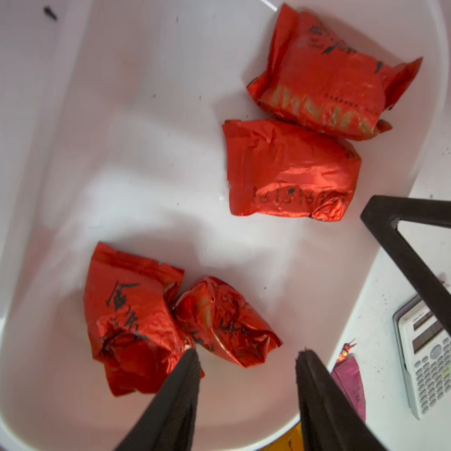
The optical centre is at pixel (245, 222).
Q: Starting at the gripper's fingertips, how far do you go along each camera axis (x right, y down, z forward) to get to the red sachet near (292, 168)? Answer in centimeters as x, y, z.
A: (2.6, -7.9, 4.9)
